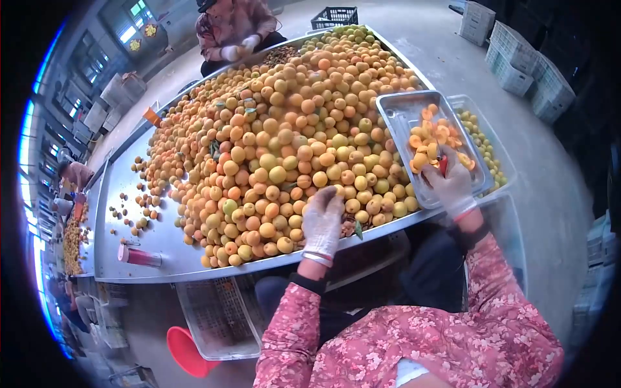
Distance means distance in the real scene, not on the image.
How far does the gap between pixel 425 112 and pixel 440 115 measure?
0.061m

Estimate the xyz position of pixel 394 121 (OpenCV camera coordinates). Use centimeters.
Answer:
(21.3, -19.5, 53.4)

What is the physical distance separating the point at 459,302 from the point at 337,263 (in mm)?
459

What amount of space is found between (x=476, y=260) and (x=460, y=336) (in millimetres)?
152

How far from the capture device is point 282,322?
27.1 cm

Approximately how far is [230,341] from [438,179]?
111.9 cm

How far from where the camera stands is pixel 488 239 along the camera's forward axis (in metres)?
0.250

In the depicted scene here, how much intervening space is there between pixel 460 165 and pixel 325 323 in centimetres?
85.5

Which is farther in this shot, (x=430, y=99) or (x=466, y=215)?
(x=430, y=99)

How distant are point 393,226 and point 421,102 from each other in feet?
1.347

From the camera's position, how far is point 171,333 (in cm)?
55.3

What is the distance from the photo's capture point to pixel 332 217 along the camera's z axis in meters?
0.342

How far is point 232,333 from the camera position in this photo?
78.1 centimetres

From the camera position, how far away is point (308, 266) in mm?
320

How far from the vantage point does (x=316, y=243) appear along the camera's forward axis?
32.7 centimetres

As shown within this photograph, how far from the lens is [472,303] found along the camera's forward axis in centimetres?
26.3

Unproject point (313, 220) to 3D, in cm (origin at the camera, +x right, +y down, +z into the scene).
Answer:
(-1.5, 5.7, 34.8)

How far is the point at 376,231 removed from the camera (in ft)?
1.496

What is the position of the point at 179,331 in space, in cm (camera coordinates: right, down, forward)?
(-68.8, 69.4, 57.4)
